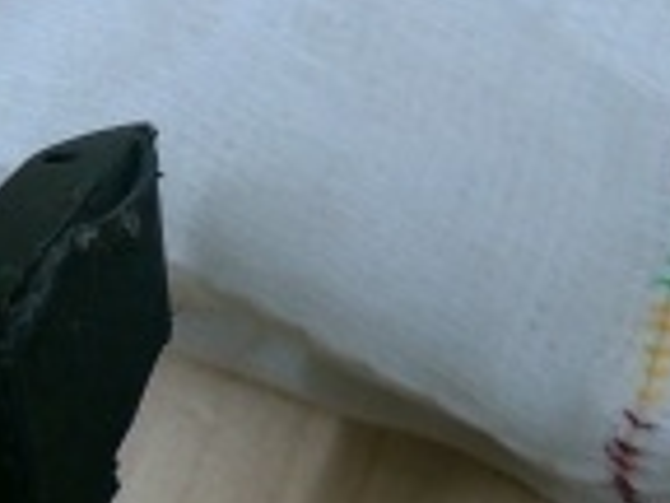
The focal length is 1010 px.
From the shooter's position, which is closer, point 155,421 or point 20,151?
point 20,151

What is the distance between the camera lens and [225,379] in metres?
0.135

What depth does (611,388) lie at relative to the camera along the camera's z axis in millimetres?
98

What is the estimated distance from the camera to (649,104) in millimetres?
110

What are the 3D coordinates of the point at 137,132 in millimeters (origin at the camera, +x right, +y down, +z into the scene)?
(-19, -12, 99)

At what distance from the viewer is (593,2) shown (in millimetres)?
115

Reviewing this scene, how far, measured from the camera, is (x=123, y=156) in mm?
92

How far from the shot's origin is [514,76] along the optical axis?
0.364 feet

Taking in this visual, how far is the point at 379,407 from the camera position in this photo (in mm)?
121

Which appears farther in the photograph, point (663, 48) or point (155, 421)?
point (155, 421)

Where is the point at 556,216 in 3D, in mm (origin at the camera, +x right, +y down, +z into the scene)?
(23, -4, 105)

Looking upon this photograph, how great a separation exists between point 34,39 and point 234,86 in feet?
0.085

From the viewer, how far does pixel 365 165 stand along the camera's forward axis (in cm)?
10.8

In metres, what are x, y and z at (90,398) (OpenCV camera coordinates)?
(-0.019, 0.012, 0.083)

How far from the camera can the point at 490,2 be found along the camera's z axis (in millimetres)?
114

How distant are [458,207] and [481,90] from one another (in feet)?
0.047

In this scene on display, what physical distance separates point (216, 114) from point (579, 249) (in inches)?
1.64

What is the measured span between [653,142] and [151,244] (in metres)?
0.055

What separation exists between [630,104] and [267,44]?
41 millimetres
